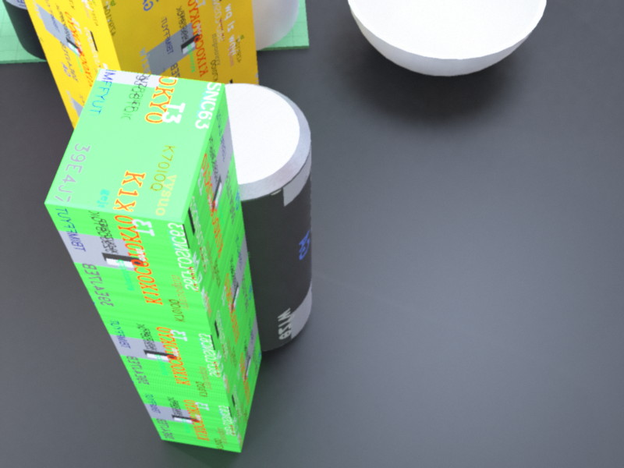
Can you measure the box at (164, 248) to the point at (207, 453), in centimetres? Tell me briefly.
Somewhere around 17.5 centimeters.
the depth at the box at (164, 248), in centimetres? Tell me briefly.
Somewhere near 21.6 centimeters.
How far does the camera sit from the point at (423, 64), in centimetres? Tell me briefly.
44.3 centimeters from the camera.
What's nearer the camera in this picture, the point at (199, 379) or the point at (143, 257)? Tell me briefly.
The point at (143, 257), by the look of it.
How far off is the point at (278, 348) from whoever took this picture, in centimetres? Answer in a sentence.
I'd say 39.1 centimeters.
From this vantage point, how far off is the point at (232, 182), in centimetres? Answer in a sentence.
The point at (232, 182) sits about 25.8 centimeters away.
